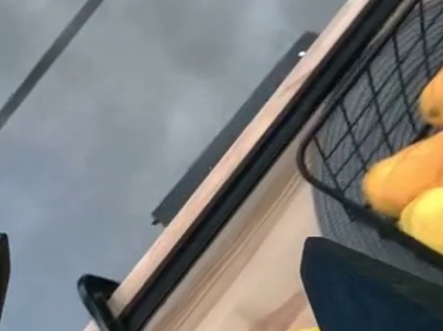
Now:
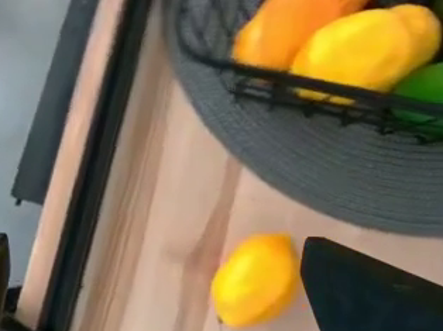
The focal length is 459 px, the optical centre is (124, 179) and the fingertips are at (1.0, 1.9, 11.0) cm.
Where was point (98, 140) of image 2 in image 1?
[220, 202]
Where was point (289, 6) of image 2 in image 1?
[425, 158]
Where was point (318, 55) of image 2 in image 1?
[426, 209]
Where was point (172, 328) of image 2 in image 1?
out of view
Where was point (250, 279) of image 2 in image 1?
out of view
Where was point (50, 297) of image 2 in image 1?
[137, 298]
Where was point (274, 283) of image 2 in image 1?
out of view
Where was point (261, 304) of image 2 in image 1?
out of view
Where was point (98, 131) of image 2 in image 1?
[223, 195]
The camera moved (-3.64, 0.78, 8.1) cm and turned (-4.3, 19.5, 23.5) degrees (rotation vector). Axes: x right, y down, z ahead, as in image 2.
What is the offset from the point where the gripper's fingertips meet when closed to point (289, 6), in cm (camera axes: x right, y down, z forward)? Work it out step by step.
Same point in image 1: (425, 158)
Lens distortion: small
Corrected for the turn = (425, 158) rotated by (4.3, -19.5, -23.5) degrees = (208, 54)
Parallax in x = 208 - 289 = -81 px
Pixels from centre = 208 - 124 = 84 px
Depth = (focal length * move right - pixels from centre * move ahead) / parallax = (459 * (-3.64) - 84 * 8.1) / (-81) = (-1670.76 - 680.4) / (-81) = -2351.16 / (-81) = 29.0 cm
Right of the camera = (x - centre x) * depth / focal length = (289 - 124) * 29.0 / 459 = 10.4 cm
Down from the camera = (y - centre y) * depth / focal length = (6 - 179) * 29.0 / 459 = -10.9 cm
Offset = (right, down, depth) - fingertips = (10.4, -10.9, 29.0) - (1.0, 1.9, 11.0) = (9.4, -12.8, 18.0) cm
Would closing now pinch that exact spot? no
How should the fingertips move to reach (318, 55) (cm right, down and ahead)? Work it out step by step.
Same point in image 1: (426, 209)
Lens distortion: small
Corrected for the turn = (426, 209) rotated by (4.3, -19.5, -23.5) degrees = (224, 96)
Parallax in x = 224 - 318 = -94 px
Pixels from centre = 224 - 124 = 100 px
Depth = (focal length * move right - pixels from centre * move ahead) / parallax = (459 * (-3.64) - 100 * 8.1) / (-94) = (-1670.76 - 810) / (-94) = -2480.76 / (-94) = 26.4 cm
Right of the camera = (x - centre x) * depth / focal length = (318 - 124) * 26.4 / 459 = 11.2 cm
Down from the camera = (y - centre y) * depth / focal length = (55 - 179) * 26.4 / 459 = -7.1 cm
Offset = (right, down, depth) - fingertips = (11.2, -7.1, 26.4) - (1.0, 1.9, 11.0) = (10.2, -9.0, 15.4) cm
Would closing now pinch that exact spot? no
